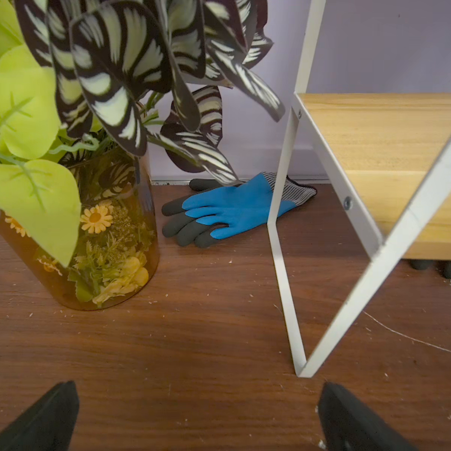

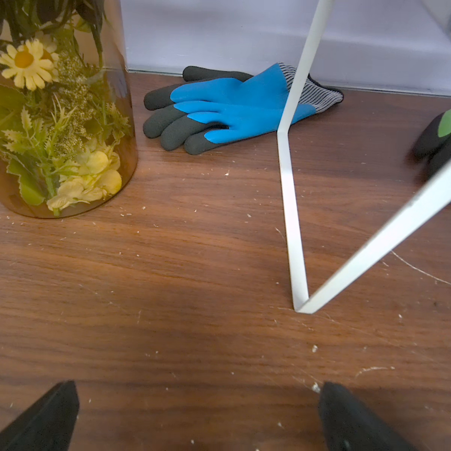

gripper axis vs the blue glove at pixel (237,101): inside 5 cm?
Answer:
No.
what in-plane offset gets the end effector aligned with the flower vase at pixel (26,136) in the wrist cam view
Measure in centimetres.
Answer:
Relative to where the gripper currently aims, the flower vase at pixel (26,136) lies 10.8 cm left and 7.2 cm up.
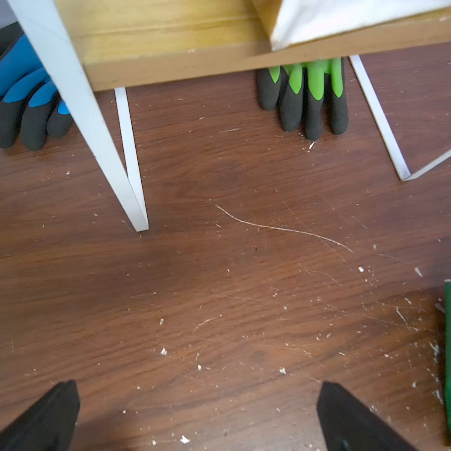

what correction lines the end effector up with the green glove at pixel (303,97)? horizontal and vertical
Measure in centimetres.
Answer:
To point right at the green glove at pixel (303,97), I need to shift 12.1 cm right and 9.7 cm up.
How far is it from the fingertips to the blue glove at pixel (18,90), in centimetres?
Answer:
Right now, the blue glove at pixel (18,90) is 29.8 cm from the gripper tips.
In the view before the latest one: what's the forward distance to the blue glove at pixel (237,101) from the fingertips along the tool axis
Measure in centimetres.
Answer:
Along the tool axis, the blue glove at pixel (237,101) sits beyond the tool tip by 26.4 cm.
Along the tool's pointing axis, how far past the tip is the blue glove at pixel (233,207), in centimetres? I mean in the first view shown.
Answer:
In the gripper's forward direction, the gap from the tips to the blue glove at pixel (233,207) measures 27.8 cm.
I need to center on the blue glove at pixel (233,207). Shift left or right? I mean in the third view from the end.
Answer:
Relative to the end effector, the blue glove at pixel (233,207) falls on the right.
